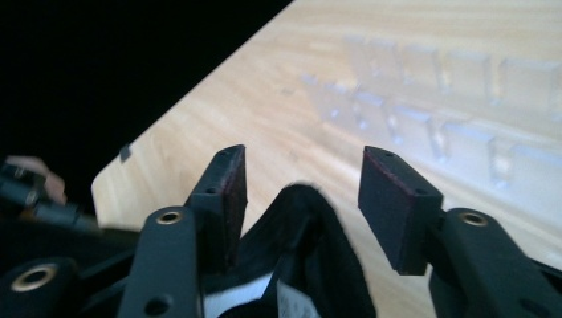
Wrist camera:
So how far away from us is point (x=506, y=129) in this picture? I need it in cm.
The camera is 23.1 centimeters from point (x=506, y=129).
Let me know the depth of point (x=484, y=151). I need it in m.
I'd say 0.170 meters.
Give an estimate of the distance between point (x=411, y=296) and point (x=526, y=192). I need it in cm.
Around 9.5 centimeters, point to point.
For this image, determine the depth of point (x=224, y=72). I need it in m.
Around 0.538 meters.
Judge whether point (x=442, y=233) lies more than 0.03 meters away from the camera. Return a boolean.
True
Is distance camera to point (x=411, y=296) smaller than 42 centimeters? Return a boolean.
True
